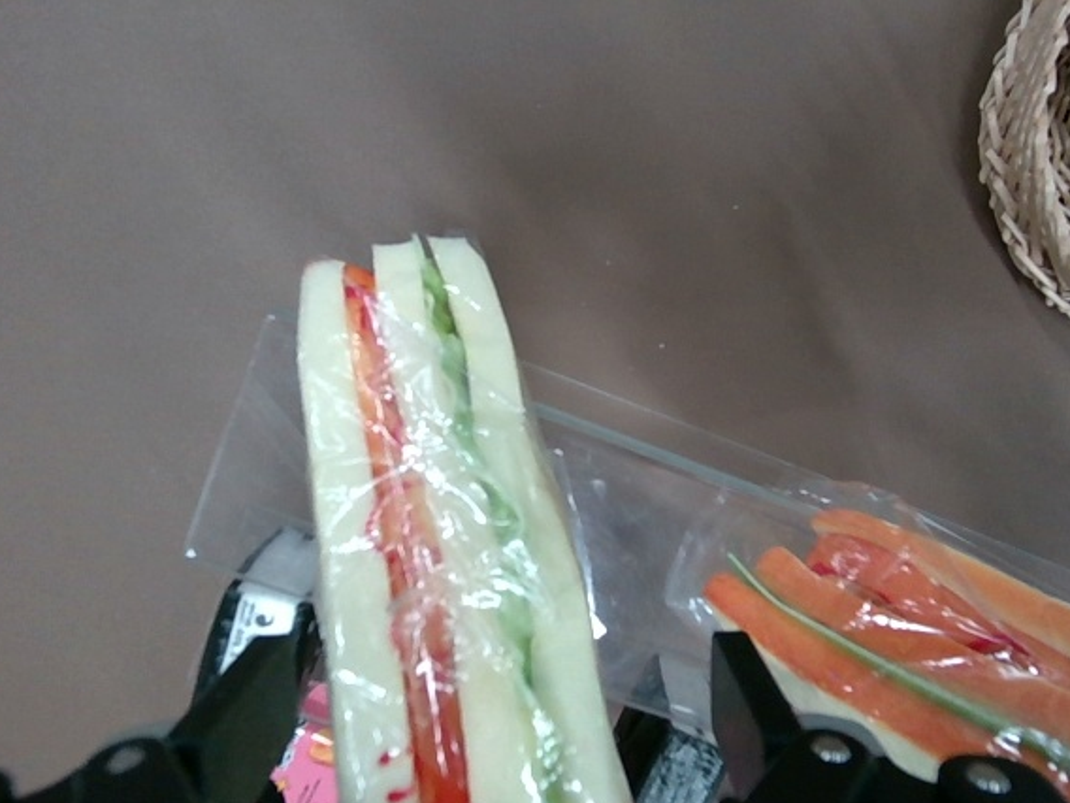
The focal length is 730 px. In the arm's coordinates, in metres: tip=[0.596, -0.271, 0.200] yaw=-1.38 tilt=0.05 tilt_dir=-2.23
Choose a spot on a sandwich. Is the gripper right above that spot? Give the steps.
Sandwich: at (443, 560)
Where the gripper would land: (509, 640)
Offset right in the image ≈ -0.011 m
Offset up in the image ≈ 0.024 m
Image right, in the arm's axes = (cos(yaw), sin(yaw)) = (cos(-1.38), sin(-1.38)) = (0.190, -0.982)
Image up, in the arm's axes = (-sin(yaw), cos(yaw)) = (0.982, 0.190)
Move = offset right × image right + offset up × image up = -0.011 × (0.190, -0.982) + 0.024 × (0.982, 0.190) = (0.021, 0.015) m
Target = tip + move = (0.596, -0.271) + (0.021, 0.015) = (0.617, -0.256) m
Distance to move = √(0.021² + 0.015²) = 0.026 m
Lined up (within 0.02 m)? 0.026 ≥ 0.02, so no
